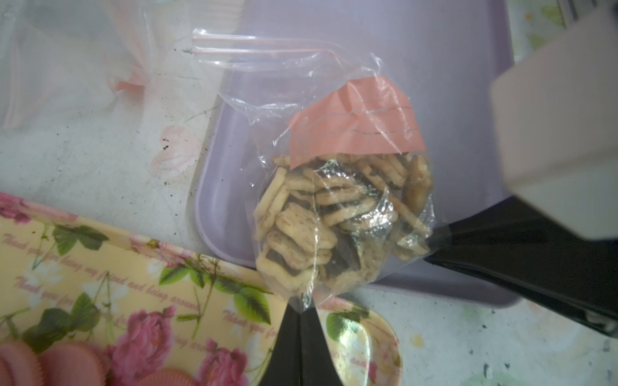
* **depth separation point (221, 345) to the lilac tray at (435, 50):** 65 mm
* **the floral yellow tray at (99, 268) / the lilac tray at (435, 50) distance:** 292 mm
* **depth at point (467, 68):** 189 mm
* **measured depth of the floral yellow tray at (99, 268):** 129 mm
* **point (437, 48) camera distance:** 192 mm
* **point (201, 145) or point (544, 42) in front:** point (201, 145)
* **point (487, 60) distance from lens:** 194 mm
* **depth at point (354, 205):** 107 mm
